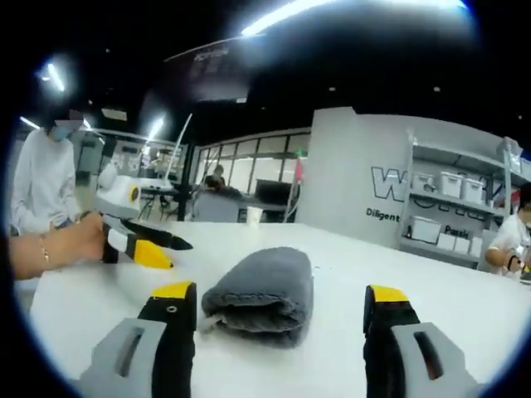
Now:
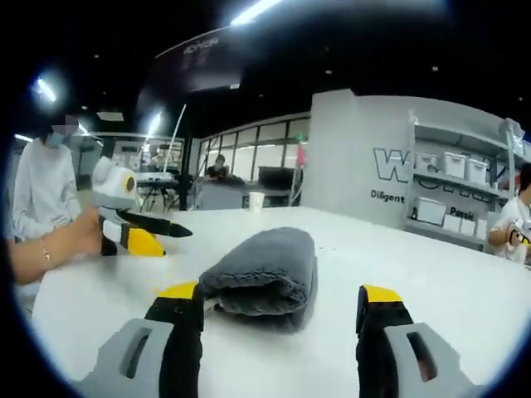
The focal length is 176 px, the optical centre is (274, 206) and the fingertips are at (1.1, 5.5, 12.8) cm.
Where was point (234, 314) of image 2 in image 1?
[236, 330]
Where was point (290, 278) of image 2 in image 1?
[291, 299]
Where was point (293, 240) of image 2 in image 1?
[292, 262]
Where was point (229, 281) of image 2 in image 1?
[233, 300]
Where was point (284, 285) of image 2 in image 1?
[284, 306]
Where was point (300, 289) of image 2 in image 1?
[300, 310]
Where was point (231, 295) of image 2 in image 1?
[234, 312]
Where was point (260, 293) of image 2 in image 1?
[261, 311]
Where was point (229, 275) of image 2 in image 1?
[234, 295]
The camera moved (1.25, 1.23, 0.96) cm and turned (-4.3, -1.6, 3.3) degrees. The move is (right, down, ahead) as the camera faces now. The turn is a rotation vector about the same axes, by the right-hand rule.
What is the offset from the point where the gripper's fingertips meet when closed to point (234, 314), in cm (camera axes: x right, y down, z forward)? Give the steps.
In image 1: (236, 330)
Lens distortion: significant, but it mostly cancels in the depth
With the camera's turn undone = (236, 330) rotated by (4.3, 1.6, -3.3) degrees = (249, 312)
Disparity in x = 249 − 234 = 15 px
Pixels from centre = 249 − 274 = -25 px
Depth = (focal length × move right − pixels from centre × move ahead) ÷ disparity = (176 × 1.25 − (-25) × 0.96) ÷ 15 = (220 − (-24)) ÷ 15 = 244 ÷ 15 = 16.3 cm
Right of the camera ≈ -4.5 cm
Down from the camera ≈ 11.9 cm
From the fingertips = (right, down, depth) − fingertips = (-4.5, 11.9, 16.3) − (1.1, 5.5, 12.8) = (-5.6, 6.4, 3.5) cm
Is that point where the fingertips would close? no
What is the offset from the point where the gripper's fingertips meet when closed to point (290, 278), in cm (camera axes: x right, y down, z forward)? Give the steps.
In image 1: (291, 299)
Lens distortion: too large to triangulate
Estimated depth ≈ 13.7 cm
Right of the camera ≈ 1.3 cm
Down from the camera ≈ 5.9 cm
From the fingertips = (right, down, depth) − fingertips = (1.3, 5.9, 13.7) − (1.1, 5.5, 12.8) = (0.2, 0.4, 0.9) cm
Is that point where the fingertips would close? maybe
